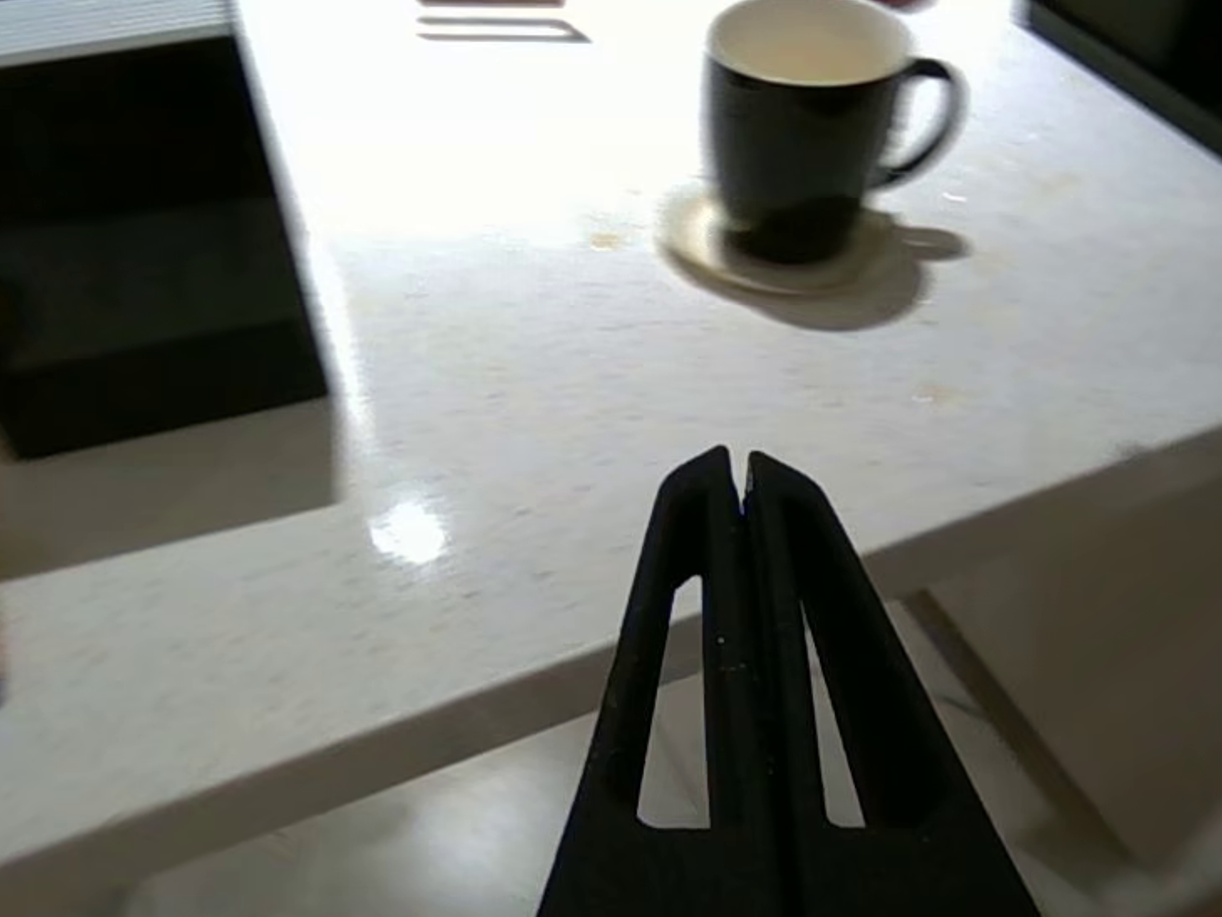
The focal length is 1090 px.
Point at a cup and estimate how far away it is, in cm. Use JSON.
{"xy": [805, 129], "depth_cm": 45.8}
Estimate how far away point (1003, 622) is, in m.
1.283
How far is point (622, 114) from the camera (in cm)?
61.9
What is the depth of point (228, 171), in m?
0.381
